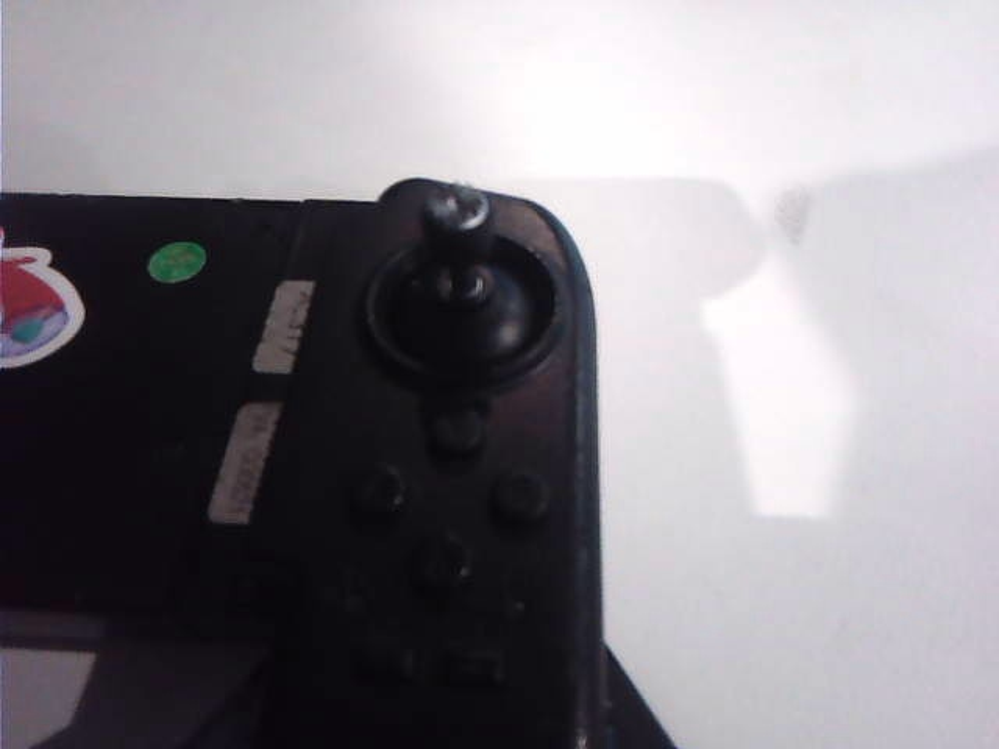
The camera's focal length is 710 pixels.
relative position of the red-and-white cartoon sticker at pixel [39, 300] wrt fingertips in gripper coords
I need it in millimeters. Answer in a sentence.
The arm brings its fingertips to the red-and-white cartoon sticker at pixel [39, 300] by translating the gripper 73 mm to the left, 28 mm up and 47 mm forward.
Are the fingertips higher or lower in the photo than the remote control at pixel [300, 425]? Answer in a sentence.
The fingertips are lower in the photo.
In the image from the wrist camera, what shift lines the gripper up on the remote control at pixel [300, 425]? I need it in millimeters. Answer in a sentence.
The planar move that aligns the end effector with the remote control at pixel [300, 425] is 20 mm to the left and 25 mm up.
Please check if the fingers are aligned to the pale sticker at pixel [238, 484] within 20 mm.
no
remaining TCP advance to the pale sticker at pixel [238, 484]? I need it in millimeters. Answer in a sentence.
Only counting the approach direction, the pale sticker at pixel [238, 484] is forward of the fingertip plane by 16 mm.
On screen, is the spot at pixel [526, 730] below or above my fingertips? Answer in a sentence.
In the photo, the spot at pixel [526, 730] is below the fingertips.
